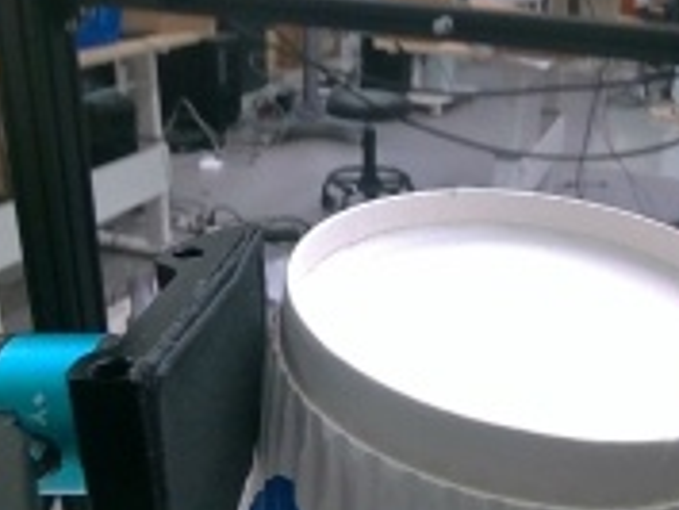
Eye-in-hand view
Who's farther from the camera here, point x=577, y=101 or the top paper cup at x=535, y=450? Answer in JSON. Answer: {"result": "point x=577, y=101"}
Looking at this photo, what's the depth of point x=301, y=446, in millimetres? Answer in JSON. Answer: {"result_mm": 85}
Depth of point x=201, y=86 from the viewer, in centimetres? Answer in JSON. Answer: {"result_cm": 405.0}
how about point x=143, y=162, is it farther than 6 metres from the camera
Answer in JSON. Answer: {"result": false}
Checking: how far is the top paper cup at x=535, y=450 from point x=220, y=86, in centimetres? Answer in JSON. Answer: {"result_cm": 420.0}
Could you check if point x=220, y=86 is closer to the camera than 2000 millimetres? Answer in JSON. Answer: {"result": false}
